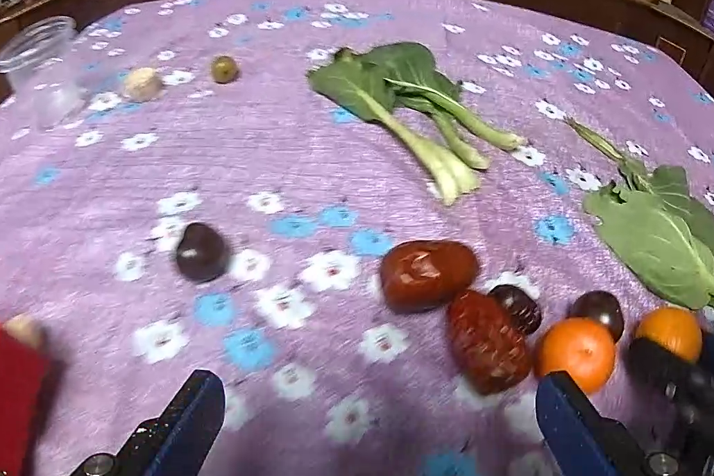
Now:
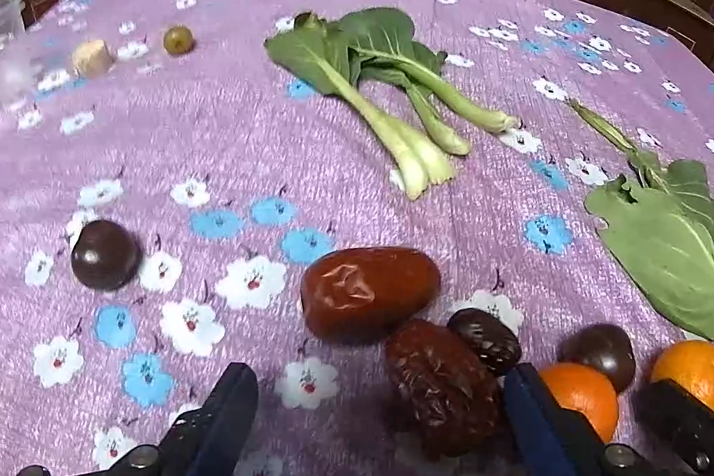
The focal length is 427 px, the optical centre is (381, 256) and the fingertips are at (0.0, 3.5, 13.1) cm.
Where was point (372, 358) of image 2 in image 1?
[431, 322]
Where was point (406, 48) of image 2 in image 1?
[429, 79]
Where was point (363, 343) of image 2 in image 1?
[425, 312]
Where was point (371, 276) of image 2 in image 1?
[436, 260]
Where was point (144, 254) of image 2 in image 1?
[233, 252]
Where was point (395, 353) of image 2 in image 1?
[450, 318]
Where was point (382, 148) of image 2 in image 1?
[420, 165]
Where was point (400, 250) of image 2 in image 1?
[451, 242]
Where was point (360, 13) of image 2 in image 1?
[387, 47]
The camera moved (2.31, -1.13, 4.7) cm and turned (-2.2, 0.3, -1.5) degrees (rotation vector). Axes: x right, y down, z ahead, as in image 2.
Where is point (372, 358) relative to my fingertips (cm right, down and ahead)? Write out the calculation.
In image 1: (431, 322)
Lens distortion: small
Without the rotation = (431, 322) rotated by (2.2, -0.3, 1.5) degrees = (427, 307)
Parallax in x = 427 − 372 = 55 px
Pixels from centre = 427 − 381 = 46 px
Depth = (focal length × move right − pixels from centre × move ahead) ÷ parallax = (427 × 2.31 − 46 × 4.7) ÷ 55 = (986.37 − 216.2) ÷ 55 = 770.17 ÷ 55 = 14.0 cm
Right of the camera = (x − centre x) × depth ÷ focal length = (372 − 381) × 14.0 ÷ 427 = -0.3 cm
Down from the camera = (y − centre y) × depth ÷ focal length = (358 − 256) × 14.0 ÷ 427 = 3.3 cm
From the fingertips = (right, down, depth) − fingertips = (-0.3, 3.3, 14.0) − (0.0, 3.5, 13.1) = (-0.3, -0.2, 0.9) cm
Would the fingertips close on that exact spot? maybe
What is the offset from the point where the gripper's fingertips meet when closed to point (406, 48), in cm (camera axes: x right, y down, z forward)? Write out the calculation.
In image 1: (429, 79)
Lens distortion: too large to triangulate
Depth ≈ 25.1 cm
Right of the camera ≈ 1.6 cm
Down from the camera ≈ -13.3 cm
From the fingertips = (right, down, depth) − fingertips = (1.6, -13.3, 25.1) − (0.0, 3.5, 13.1) = (1.6, -16.8, 12.0) cm
Would the fingertips close on that exact spot? no
